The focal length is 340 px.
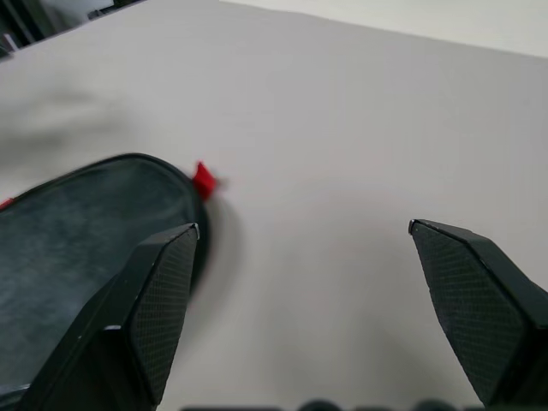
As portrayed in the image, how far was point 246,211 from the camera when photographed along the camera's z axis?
0.237 meters

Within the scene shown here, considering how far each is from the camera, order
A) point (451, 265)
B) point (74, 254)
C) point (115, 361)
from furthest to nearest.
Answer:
point (74, 254) > point (451, 265) > point (115, 361)

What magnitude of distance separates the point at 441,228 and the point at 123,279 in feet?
0.261

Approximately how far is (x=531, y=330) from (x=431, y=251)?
0.122ft

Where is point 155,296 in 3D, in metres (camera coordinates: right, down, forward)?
(-0.024, 0.019, 0.070)

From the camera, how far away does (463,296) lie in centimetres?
7.6

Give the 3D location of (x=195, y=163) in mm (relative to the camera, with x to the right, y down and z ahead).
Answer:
(-62, -35, 282)

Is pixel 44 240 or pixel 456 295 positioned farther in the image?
pixel 44 240

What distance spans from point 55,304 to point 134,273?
0.158 meters

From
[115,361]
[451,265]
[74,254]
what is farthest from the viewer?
[74,254]

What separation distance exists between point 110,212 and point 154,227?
4.2 centimetres

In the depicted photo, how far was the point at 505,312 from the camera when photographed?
0.063 metres

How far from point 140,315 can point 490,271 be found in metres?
0.070

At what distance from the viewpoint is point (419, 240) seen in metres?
0.102

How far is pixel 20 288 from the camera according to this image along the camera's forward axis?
0.199 m

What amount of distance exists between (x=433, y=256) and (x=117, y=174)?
0.231m

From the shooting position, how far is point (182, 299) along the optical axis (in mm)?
89

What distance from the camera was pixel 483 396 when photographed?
7.0 centimetres

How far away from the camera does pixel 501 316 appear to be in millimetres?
64

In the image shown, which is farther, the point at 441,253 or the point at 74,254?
the point at 74,254

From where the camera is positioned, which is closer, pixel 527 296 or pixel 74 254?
pixel 527 296

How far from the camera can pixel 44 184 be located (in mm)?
270

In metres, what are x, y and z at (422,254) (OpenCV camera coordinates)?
(0.045, 0.015, 0.100)
